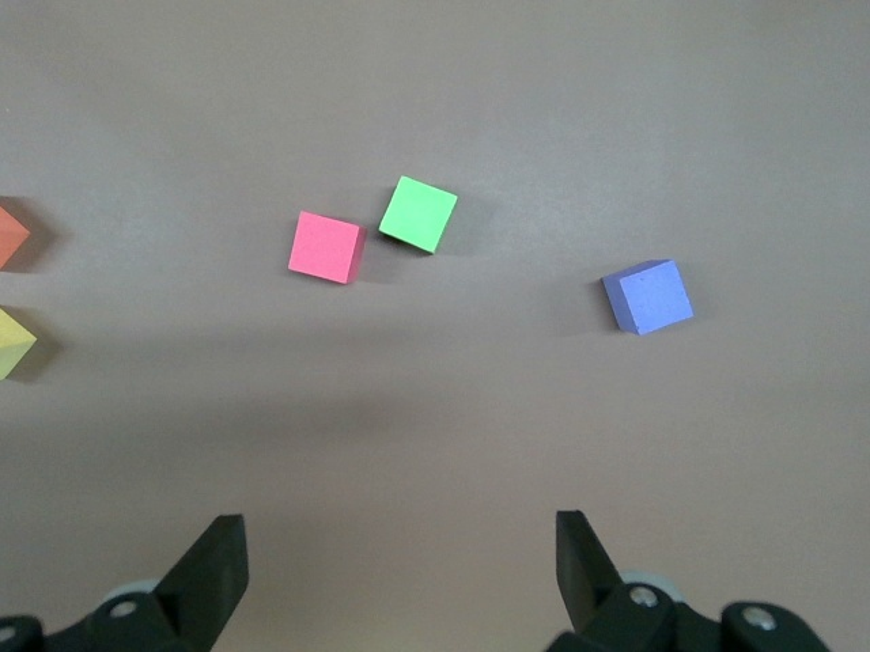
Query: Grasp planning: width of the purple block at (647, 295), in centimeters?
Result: I'd put it at 7.2 centimeters.
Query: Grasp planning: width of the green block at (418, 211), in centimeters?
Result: I'd put it at 5.7 centimeters.
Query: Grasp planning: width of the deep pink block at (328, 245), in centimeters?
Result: I'd put it at 6.7 centimeters.
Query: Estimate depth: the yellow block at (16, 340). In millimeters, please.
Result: Estimated at 565 millimeters.
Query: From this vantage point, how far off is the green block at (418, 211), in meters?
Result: Around 0.516 meters.
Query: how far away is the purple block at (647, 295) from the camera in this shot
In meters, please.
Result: The camera is 0.525 meters from the purple block at (647, 295).
